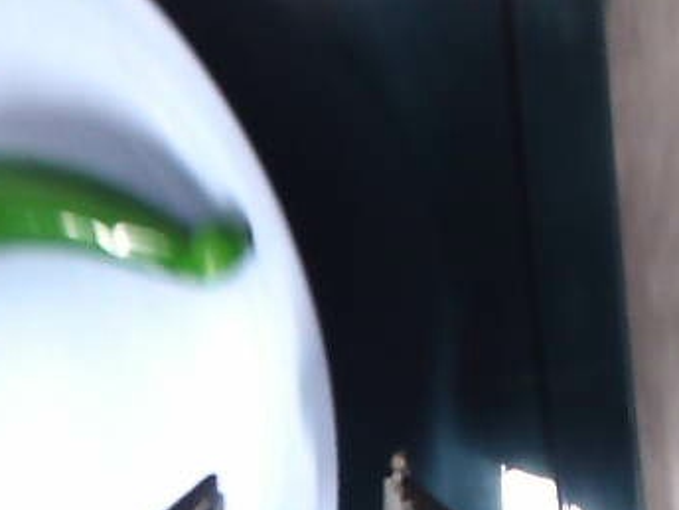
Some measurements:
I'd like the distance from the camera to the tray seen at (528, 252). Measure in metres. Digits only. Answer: 0.14
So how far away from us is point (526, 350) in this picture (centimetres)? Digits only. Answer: 14
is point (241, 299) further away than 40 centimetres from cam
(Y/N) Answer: N
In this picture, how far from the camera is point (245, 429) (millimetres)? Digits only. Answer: 162
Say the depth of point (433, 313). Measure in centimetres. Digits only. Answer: 15
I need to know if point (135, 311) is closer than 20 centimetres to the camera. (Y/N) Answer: Y
